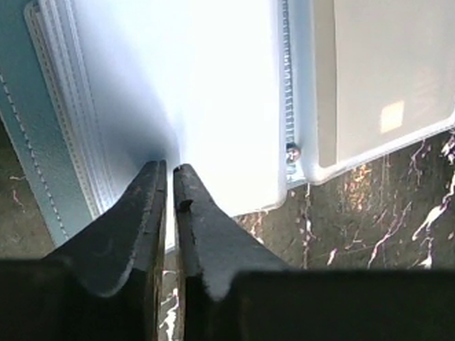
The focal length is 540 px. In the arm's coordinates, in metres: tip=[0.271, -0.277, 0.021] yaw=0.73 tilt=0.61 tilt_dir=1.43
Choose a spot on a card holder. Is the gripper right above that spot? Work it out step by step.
Card holder: pixel (0, 44)
Going straight down, the gripper lands at: (152, 155)
Offset right in the picture ≈ -0.038 m
Offset up in the picture ≈ 0.042 m
Picture right, in the arm's axes = (cos(yaw), sin(yaw)) = (cos(0.73), sin(0.73)) = (0.745, 0.667)
Picture up, in the arm's axes = (-sin(yaw), cos(yaw)) = (-0.667, 0.745)
Move = offset right * picture right + offset up * picture up = -0.038 * (0.745, 0.667) + 0.042 * (-0.667, 0.745) = (-0.056, 0.006) m
New position = tip + move = (0.271, -0.277) + (-0.056, 0.006) = (0.215, -0.271) m
Distance to move = sqrt((-0.056)^2 + 0.006^2) = 0.056 m
Lined up (within 0.02 m)? 0.056 >= 0.02, so no
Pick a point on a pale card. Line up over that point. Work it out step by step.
Pale card: pixel (393, 17)
Going straight down, the gripper lands at: (152, 155)
Offset right in the picture ≈ 0.069 m
Offset up in the picture ≈ 0.038 m
Picture right, in the arm's axes = (cos(yaw), sin(yaw)) = (cos(0.73), sin(0.73)) = (0.745, 0.667)
Picture up, in the arm's axes = (-sin(yaw), cos(yaw)) = (-0.667, 0.745)
Move = offset right * picture right + offset up * picture up = 0.069 * (0.745, 0.667) + 0.038 * (-0.667, 0.745) = (0.026, 0.074) m
New position = tip + move = (0.271, -0.277) + (0.026, 0.074) = (0.297, -0.203) m
Distance to move = sqrt(0.026^2 + 0.074^2) = 0.078 m
Already lined up (within 0.02 m)? 0.078 >= 0.02, so no
